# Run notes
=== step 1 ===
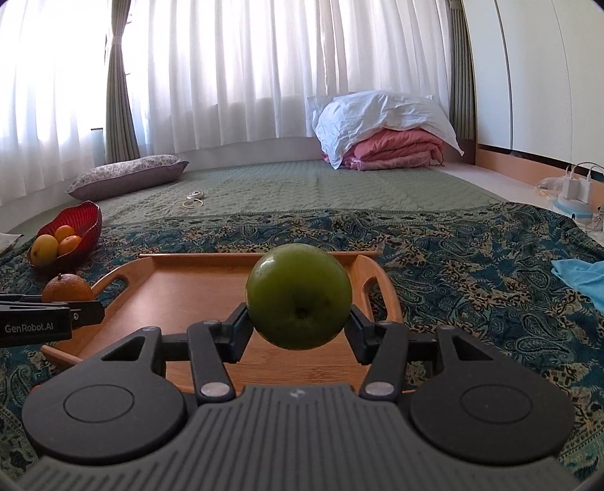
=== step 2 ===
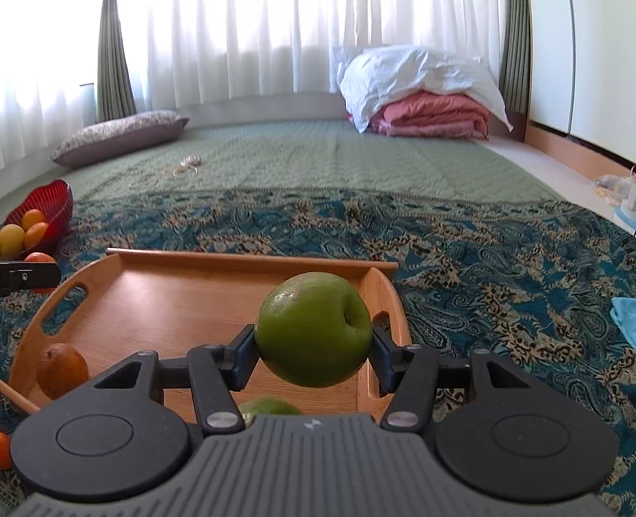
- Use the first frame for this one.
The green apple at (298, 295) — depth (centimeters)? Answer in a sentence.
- The green apple at (298, 295) has a depth from the camera of 11.0 cm.
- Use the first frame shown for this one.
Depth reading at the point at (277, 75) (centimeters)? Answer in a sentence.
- Seen from the camera, the point at (277, 75) lies at a depth of 148.1 cm.
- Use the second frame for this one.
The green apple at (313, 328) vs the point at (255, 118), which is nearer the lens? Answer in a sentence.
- Comparing the green apple at (313, 328) with the point at (255, 118), the nearer to the camera is the green apple at (313, 328).
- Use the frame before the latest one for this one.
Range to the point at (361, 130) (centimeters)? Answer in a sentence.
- The distance between the lens and the point at (361, 130) is 127.0 cm.
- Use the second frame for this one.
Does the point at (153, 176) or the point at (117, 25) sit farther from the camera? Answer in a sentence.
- Seen from the camera, of the point at (153, 176) and the point at (117, 25) the further one is the point at (117, 25).
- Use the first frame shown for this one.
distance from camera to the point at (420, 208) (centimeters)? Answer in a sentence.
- Measured from the camera, the point at (420, 208) is 66.8 cm away.
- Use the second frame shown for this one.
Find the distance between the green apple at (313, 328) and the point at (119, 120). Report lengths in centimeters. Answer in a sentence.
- The green apple at (313, 328) and the point at (119, 120) sit about 151.8 cm from each other.
